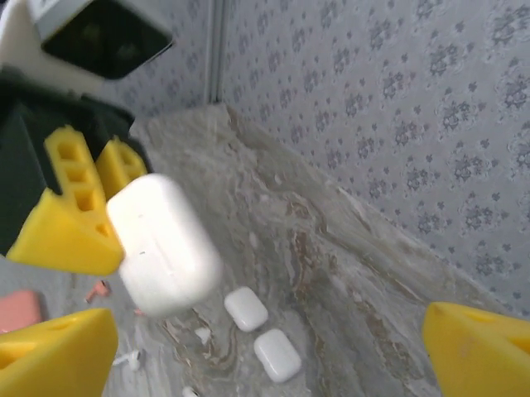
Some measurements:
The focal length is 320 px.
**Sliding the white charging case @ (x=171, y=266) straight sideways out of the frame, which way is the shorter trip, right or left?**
left

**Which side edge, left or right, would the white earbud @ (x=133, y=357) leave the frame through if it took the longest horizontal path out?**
right

